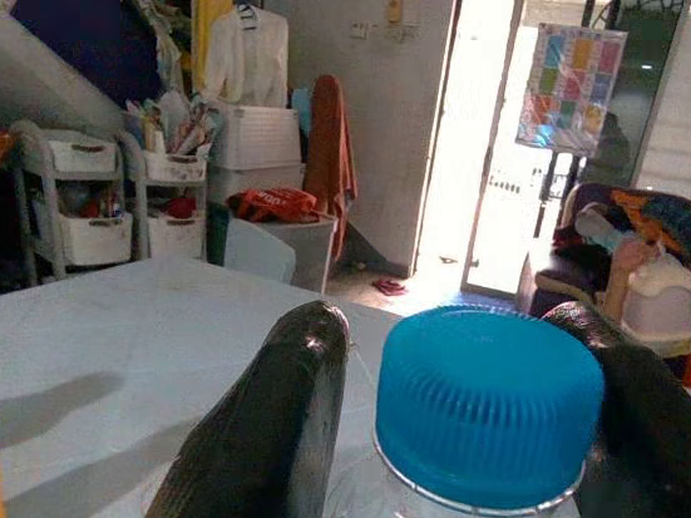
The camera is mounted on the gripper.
What gripper opening do I need for the blue cap @ [492, 394] in mm?
28
Depth reading at the blue cap @ [492, 394] in mm?
61
